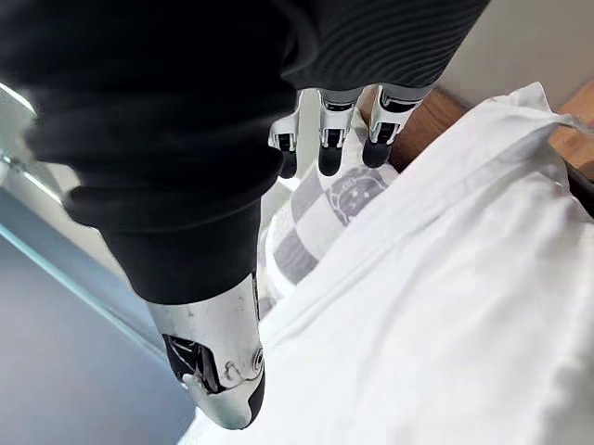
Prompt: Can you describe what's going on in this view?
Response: A robotic hand with a black covering and silver-and-black fingers reaches in from the top of the view. Below and to the right is a large spread of white fabric, with a grey and white checked item behind it. Some brown, wood-like surfaces show at the upper right, and a blurry bluish-grey area fills the lower left.

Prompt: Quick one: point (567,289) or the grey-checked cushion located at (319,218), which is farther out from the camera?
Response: grey-checked cushion located at (319,218)

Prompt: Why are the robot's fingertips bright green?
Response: They aren't green; they're silver and black.

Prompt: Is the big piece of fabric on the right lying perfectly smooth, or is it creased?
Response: It's creased.

